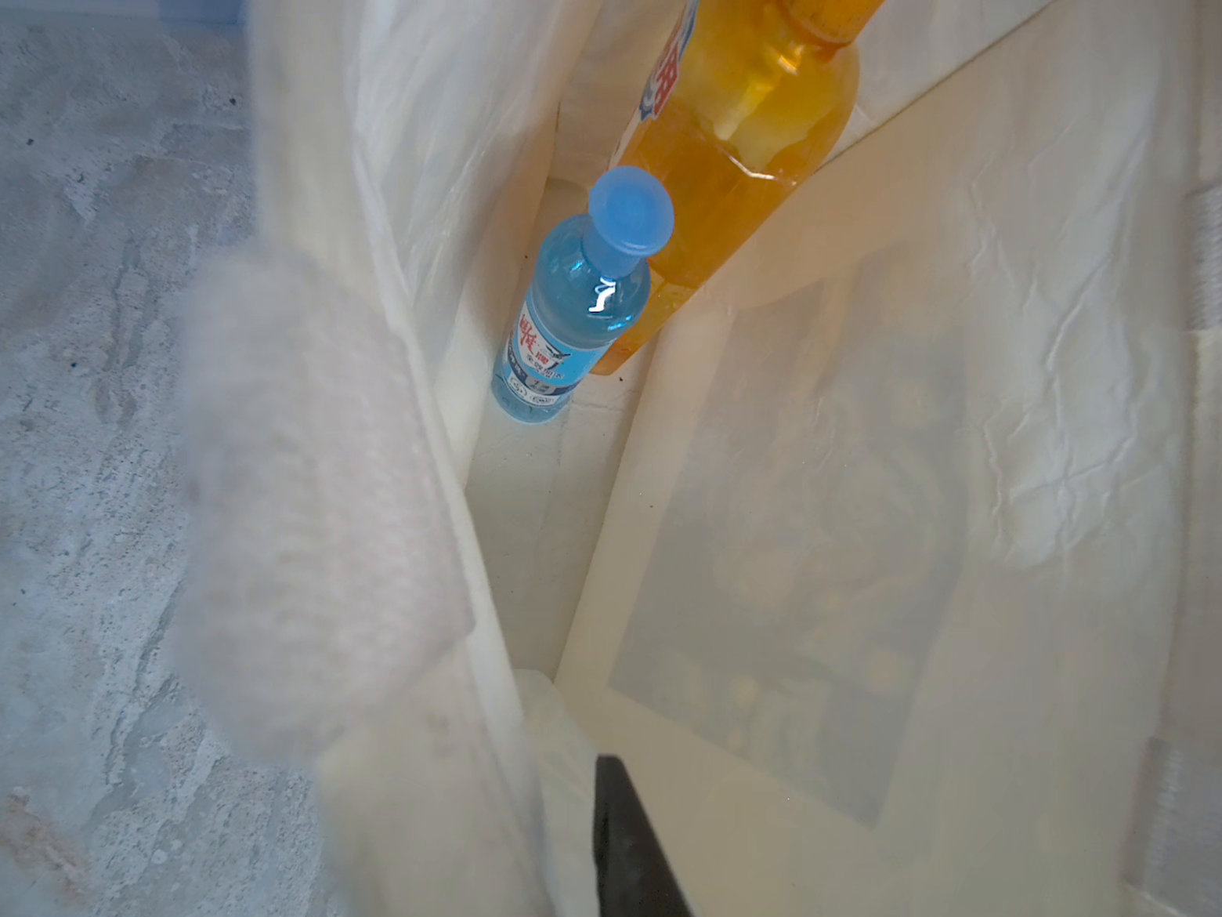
the small blue bottle at x=589, y=288 measured width:
0.047 m
lens-to-small blue bottle at x=589, y=288 distance:
0.207 m
